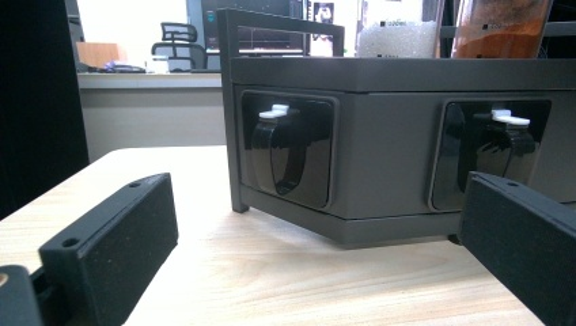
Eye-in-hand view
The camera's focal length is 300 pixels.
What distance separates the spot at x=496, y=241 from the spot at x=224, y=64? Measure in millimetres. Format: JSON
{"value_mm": 261}
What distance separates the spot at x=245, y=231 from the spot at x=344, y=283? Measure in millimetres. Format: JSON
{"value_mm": 109}
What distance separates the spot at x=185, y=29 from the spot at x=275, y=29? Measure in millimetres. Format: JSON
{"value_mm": 2608}
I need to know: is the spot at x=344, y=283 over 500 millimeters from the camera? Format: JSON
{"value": false}
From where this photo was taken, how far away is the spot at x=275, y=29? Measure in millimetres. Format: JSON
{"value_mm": 305}
